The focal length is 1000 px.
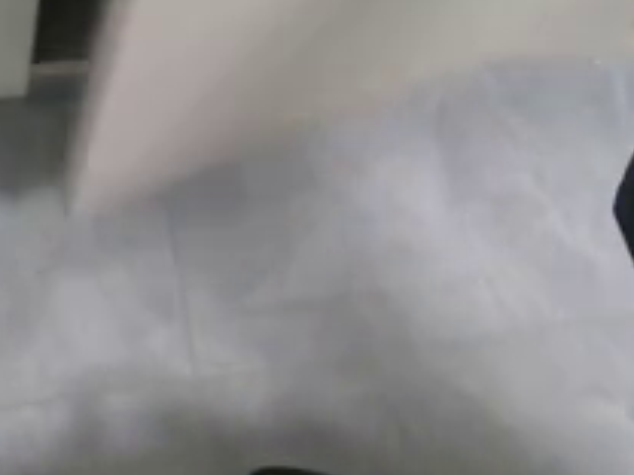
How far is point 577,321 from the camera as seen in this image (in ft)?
3.120

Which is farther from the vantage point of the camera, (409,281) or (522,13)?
(409,281)

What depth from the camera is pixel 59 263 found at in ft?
2.621

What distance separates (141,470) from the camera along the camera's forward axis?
77.6 cm

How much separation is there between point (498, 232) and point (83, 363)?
40.4 cm

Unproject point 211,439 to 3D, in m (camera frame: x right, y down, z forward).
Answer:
(-0.088, 0.166, 0.802)

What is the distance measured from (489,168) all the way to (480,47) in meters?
0.171

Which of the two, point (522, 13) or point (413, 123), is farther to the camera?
point (413, 123)

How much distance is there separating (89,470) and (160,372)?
3.79 inches

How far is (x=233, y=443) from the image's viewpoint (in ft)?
2.648

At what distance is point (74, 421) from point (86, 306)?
9.4cm

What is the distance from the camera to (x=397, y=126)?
3.117 ft

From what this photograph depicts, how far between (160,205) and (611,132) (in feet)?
1.537

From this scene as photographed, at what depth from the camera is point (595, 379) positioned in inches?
37.06

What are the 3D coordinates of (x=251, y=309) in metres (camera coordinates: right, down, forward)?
(-0.059, 0.062, 0.845)

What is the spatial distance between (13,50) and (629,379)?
2.059 feet

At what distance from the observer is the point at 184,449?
792 mm

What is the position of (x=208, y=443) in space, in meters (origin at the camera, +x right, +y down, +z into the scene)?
(-0.091, 0.168, 0.800)

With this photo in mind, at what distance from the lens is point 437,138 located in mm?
957

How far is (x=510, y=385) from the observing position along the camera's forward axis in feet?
2.978
